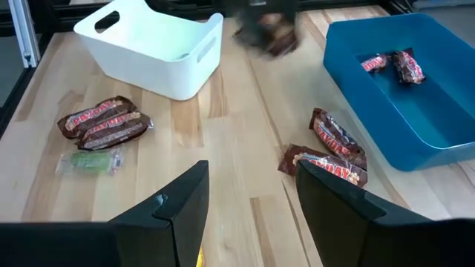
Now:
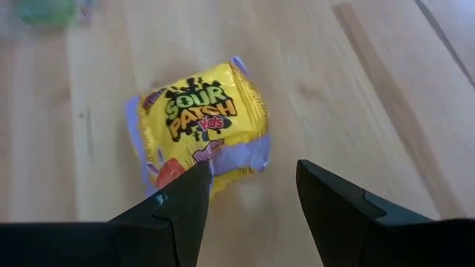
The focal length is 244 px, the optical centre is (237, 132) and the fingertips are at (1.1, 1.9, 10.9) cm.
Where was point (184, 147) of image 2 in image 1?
out of view
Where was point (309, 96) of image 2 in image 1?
[228, 250]
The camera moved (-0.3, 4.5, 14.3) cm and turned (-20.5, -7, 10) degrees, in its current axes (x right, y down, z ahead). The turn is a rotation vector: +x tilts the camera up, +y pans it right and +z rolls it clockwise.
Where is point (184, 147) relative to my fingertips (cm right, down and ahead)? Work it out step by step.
Same point in image 1: out of view, so can't triangulate
Depth ≈ 11.6 cm
Right of the camera = (x - centre x) · depth / focal length = (184 - 237) · 11.6 / 244 = -2.5 cm
Down from the camera = (y - centre y) · depth / focal length = (147 - 132) · 11.6 / 244 = 0.7 cm
From the fingertips = (right, down, depth) - fingertips = (-2.5, 0.7, 11.6) - (1.1, 1.9, 10.9) = (-3.6, -1.2, 0.7) cm
Between the fingers? maybe
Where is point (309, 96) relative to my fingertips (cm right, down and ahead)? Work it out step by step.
Same point in image 1: (228, 250)
Lens distortion: small
With the camera's turn undone = (228, 250) rotated by (20.5, 7, -10) degrees = (269, 153)
Parallax in y = 153 - 96 = 57 px
Pixels from centre = 153 - 132 = 21 px
Depth = (focal length · move down - pixels from centre · move ahead) / parallax = (244 · 4.5 - 21 · 14.3) / 57 = (1098 - 300.3) / 57 = 797.7 / 57 = 14.0 cm
Right of the camera = (x - centre x) · depth / focal length = (309 - 237) · 14.0 / 244 = 4.1 cm
Down from the camera = (y - centre y) · depth / focal length = (96 - 132) · 14.0 / 244 = -2.1 cm
From the fingertips = (right, down, depth) - fingertips = (4.1, -2.1, 14.0) - (1.1, 1.9, 10.9) = (3.0, -4.0, 3.1) cm
Between the fingers? no
